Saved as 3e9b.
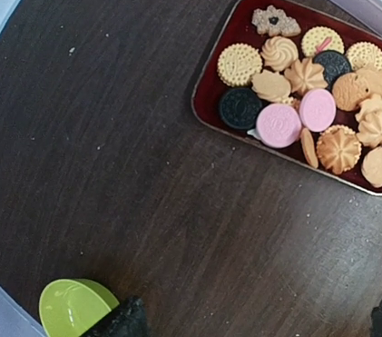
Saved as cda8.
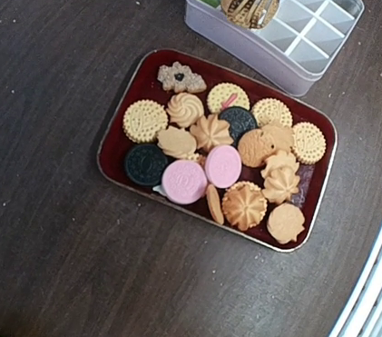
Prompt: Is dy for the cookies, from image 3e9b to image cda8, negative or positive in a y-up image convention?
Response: negative

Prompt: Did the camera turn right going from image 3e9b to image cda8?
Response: yes

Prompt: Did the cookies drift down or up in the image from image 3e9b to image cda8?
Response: down

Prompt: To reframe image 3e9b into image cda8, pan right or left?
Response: right

